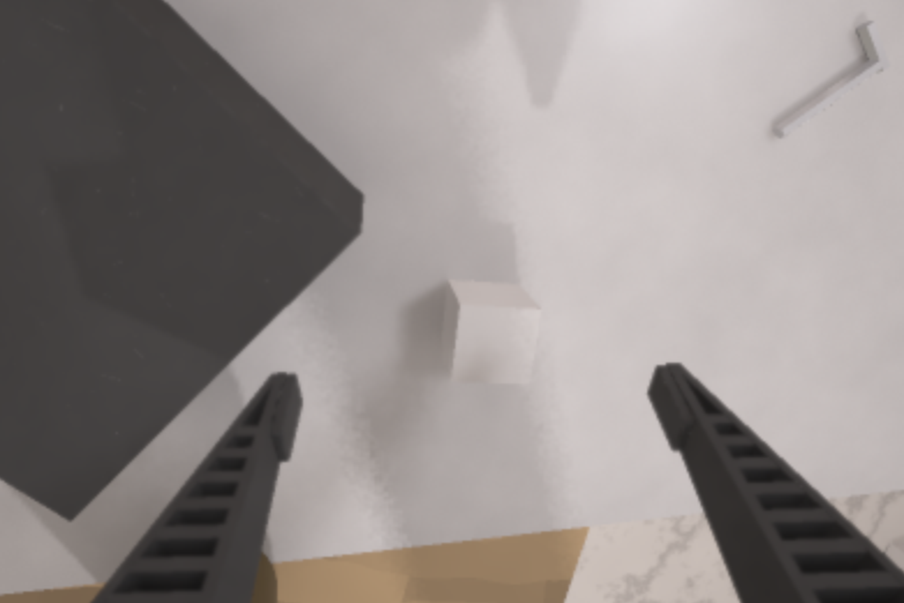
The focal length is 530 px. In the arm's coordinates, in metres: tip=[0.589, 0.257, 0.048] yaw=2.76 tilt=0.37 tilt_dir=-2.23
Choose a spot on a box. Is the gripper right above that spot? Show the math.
Box: at (61, 204)
Going straight down, the gripper lands at: (437, 286)
Offset right in the picture: about -0.087 m
Offset up in the picture: about 0.044 m
Picture right, in the arm's axes = (cos(yaw), sin(yaw)) = (cos(2.76), sin(2.76)) = (-0.928, 0.372)
Picture up, in the arm's axes = (-sin(yaw), cos(yaw)) = (-0.372, -0.928)
Move = offset right * picture right + offset up * picture up = -0.087 * (-0.928, 0.372) + 0.044 * (-0.372, -0.928) = (0.064, -0.073) m
Goal = tip + move = (0.589, 0.257) + (0.064, -0.073) = (0.653, 0.184) m
Length of the move = sqrt(0.064^2 + (-0.073)^2) = 0.097 m
Lined up (within 0.02 m)? 0.097 >= 0.02, so no
